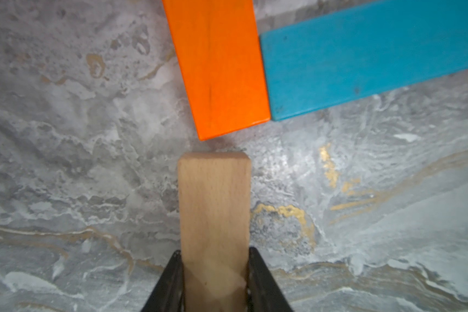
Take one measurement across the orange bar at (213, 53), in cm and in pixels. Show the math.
Physical size ≈ 2.7 cm
Edges: (179, 63), (259, 42)
Apparent size = √((259 - 179)² + (63 - 42)²) = 83 px
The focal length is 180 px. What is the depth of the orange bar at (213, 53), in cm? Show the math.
Distance = focal length · physical size / apparent size = 180 · 2.7 / 83 = 5.9 cm
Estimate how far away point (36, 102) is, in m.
0.076
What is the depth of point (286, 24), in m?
0.073
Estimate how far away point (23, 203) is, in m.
0.088
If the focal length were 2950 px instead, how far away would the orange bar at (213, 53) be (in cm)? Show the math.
Distance = focal length · physical size / apparent size = 2950 · 2.7 / 83 = 96.0 cm
